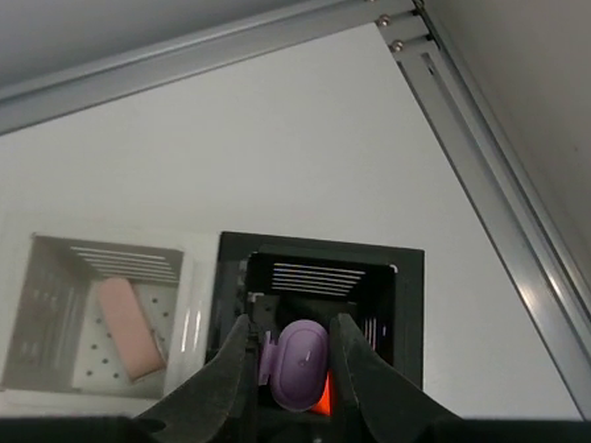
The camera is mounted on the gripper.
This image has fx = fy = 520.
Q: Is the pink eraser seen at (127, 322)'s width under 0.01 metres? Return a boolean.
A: False
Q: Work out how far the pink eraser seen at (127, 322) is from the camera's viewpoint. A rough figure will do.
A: It's roughly 0.31 metres from the lens.
